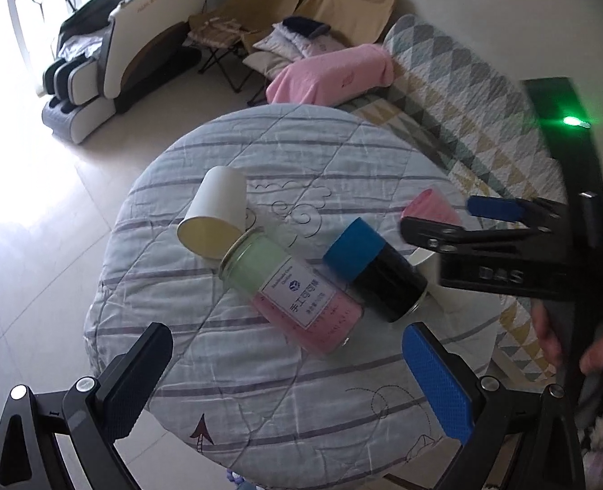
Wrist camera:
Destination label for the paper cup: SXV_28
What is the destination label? SXV_28
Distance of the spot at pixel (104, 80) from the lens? 1.00 meters
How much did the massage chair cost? I can't tell its price from the photo.
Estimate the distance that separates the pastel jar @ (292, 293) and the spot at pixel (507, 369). 1.29 meters
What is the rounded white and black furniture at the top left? A massage chair
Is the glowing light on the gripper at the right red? No, the glowing light is green.
